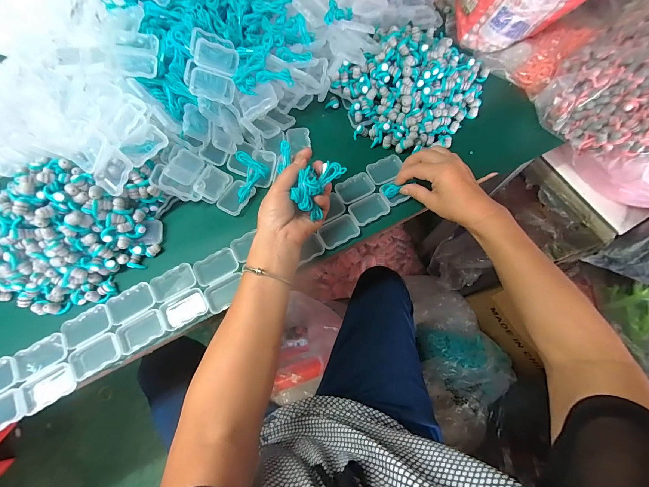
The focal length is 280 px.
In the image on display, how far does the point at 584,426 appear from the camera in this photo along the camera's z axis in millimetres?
241

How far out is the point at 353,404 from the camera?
415mm

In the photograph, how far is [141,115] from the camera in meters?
0.354

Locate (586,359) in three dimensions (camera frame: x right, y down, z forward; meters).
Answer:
(0.261, 0.116, 0.282)

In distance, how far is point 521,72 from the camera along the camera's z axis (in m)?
0.510

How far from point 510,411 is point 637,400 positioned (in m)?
0.689

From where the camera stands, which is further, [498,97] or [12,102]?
[498,97]

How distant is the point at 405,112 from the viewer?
0.433m

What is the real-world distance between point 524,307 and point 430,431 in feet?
0.885

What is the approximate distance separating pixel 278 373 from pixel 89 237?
0.410 metres

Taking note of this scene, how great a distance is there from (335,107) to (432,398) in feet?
2.961

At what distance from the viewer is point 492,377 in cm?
86.6

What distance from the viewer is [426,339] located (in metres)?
0.984

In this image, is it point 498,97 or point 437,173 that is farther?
point 498,97

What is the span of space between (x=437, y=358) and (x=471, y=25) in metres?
0.888

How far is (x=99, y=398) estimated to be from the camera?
99.7 centimetres

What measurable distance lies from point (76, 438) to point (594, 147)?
1634mm

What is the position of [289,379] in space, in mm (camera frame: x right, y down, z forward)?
(-71, 274, 570)

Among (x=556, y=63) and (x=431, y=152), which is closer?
(x=431, y=152)

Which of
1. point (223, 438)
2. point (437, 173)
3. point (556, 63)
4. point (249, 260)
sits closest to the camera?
point (223, 438)

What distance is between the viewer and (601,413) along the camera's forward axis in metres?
0.241

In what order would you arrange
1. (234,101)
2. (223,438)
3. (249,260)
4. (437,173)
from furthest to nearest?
(234,101)
(437,173)
(249,260)
(223,438)

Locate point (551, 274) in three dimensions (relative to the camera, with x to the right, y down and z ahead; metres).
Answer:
(0.251, 0.034, 0.311)
